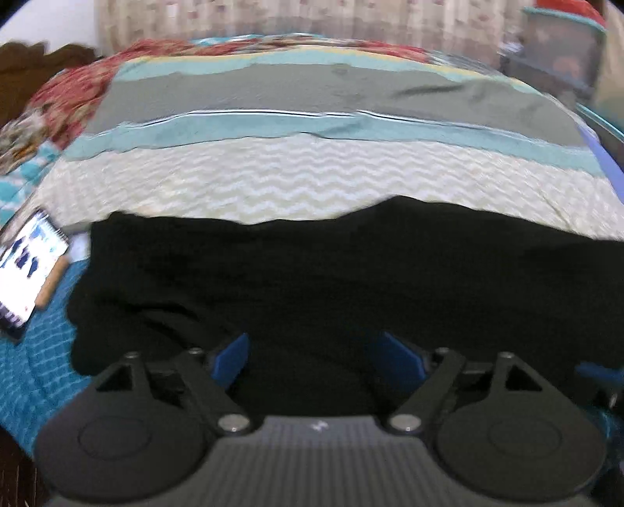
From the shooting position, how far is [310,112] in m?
0.51

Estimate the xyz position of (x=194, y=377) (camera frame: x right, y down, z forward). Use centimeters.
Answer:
(-3.7, 3.2, 7.6)

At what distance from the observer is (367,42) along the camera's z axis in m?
0.75

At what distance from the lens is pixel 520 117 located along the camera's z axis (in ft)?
1.69

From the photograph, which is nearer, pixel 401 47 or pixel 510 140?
pixel 510 140

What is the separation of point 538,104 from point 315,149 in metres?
0.66

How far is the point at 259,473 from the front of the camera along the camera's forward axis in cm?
4.1

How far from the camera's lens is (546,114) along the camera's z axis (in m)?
0.51

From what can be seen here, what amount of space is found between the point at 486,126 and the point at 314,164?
0.41m

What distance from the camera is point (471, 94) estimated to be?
1.768ft

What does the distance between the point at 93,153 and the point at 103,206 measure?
0.28 m

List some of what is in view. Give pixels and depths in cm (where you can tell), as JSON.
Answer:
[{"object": "black pants", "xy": [351, 273]}, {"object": "patterned bedspread", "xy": [312, 176], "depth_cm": 38.2}]

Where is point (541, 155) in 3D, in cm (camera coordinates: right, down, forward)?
(49.6, -25.0, 47.5)

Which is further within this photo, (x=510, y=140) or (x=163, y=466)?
(x=510, y=140)

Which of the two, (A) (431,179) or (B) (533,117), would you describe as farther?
(B) (533,117)

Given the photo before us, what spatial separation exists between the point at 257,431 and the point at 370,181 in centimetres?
36.1

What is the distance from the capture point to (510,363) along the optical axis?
77 mm

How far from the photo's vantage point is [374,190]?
35.9 centimetres
